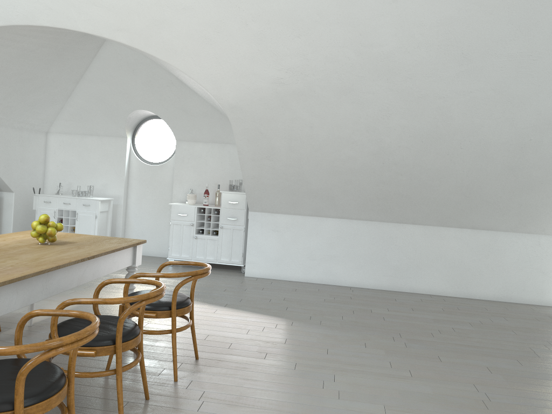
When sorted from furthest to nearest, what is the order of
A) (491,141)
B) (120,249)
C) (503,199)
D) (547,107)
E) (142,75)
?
1. (142,75)
2. (503,199)
3. (491,141)
4. (547,107)
5. (120,249)

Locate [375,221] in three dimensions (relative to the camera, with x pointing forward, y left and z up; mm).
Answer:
(6413, -1335, -391)

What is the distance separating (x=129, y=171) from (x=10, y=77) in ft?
7.52

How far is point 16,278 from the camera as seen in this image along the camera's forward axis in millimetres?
2352

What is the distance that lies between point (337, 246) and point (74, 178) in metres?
4.38

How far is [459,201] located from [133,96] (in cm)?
469

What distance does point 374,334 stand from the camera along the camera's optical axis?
14.6 feet

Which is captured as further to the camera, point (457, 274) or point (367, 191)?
point (457, 274)

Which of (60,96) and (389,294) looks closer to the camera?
(389,294)

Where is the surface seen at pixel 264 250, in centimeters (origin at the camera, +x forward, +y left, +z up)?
(661, 15, -80)

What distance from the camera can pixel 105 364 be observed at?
3327 millimetres

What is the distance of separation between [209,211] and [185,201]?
56 cm

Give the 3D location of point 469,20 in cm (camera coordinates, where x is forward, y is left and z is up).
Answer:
(383, -155, 138)

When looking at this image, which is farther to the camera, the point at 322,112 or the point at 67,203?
the point at 67,203

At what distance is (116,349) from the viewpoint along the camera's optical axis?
97.2 inches

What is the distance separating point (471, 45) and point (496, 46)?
0.20m

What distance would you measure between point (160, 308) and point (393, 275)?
13.1ft

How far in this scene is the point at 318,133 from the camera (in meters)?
5.16

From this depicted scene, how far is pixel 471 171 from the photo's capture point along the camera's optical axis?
5.32m

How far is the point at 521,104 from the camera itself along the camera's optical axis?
14.6ft

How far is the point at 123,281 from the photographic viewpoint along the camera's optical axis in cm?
288

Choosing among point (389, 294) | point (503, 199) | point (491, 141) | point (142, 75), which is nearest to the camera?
point (491, 141)

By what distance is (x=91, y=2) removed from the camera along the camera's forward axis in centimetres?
418
